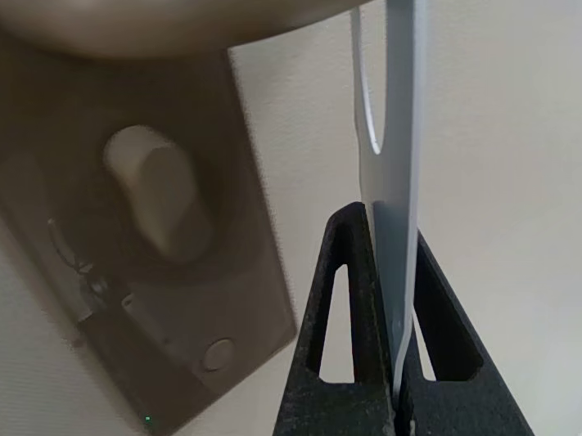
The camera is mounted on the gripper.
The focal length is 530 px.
Prompt: The spot at pixel (507, 222) is how far from the camera? Use a full sentence.
Response: The distance between the lens and the spot at pixel (507, 222) is 17.5 inches.

Prompt: Tell me the distance from the camera to the spot at pixel (523, 43). Use a full sentence.
Response: The estimated depth of the spot at pixel (523, 43) from the camera is 14.0 inches.

Prompt: Which is nearest the camera out of the spot at pixel (506, 141) and the spot at pixel (572, 289)? Use a full sentence.
Response: Of the spot at pixel (506, 141) and the spot at pixel (572, 289), the camera is closer to the spot at pixel (506, 141).

